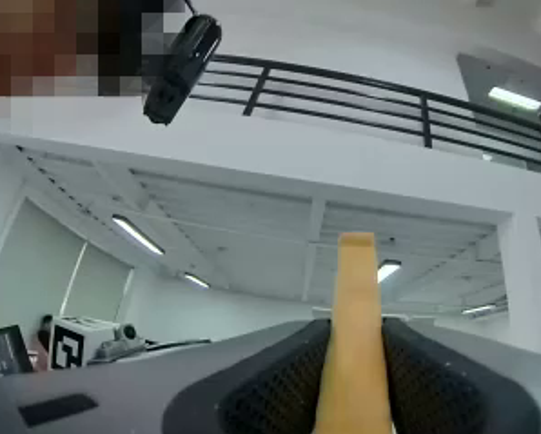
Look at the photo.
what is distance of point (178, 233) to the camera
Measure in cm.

around 406.9 cm

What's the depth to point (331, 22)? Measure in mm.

around 2956 mm

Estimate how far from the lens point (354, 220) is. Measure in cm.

around 258.0 cm

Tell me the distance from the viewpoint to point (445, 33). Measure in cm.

around 254.1 cm

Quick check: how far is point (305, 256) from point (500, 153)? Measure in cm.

around 269.2 cm

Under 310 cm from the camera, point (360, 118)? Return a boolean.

true

